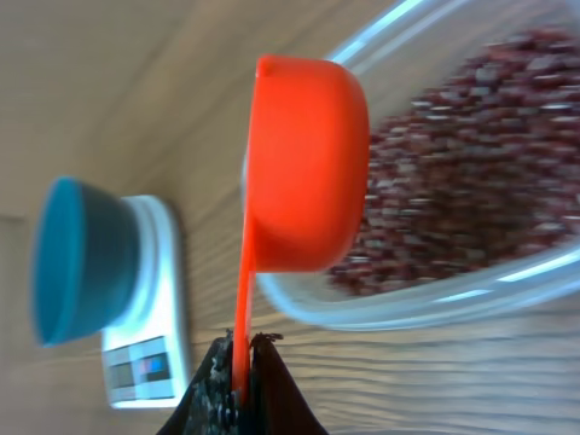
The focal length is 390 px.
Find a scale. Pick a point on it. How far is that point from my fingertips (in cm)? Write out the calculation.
Where the fingertips would meet: at (252, 359), depth ≈ 9.5 cm
Scale: at (144, 337), depth ≈ 38.6 cm
Forward = object depth - fingertip depth = 38.6 - 9.5 = 29.1 cm
Right of the fingertips ≈ -10.7 cm
Down from the fingertips ≈ 8.6 cm
Distance = √(forward² + right² + down²) = √(29.1² + (-10.7)² + 8.6²) = 32.2 cm
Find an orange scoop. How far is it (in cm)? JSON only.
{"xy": [308, 134], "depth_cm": 9.5}
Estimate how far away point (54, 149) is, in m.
0.746
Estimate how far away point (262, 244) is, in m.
0.097
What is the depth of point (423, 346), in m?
0.203
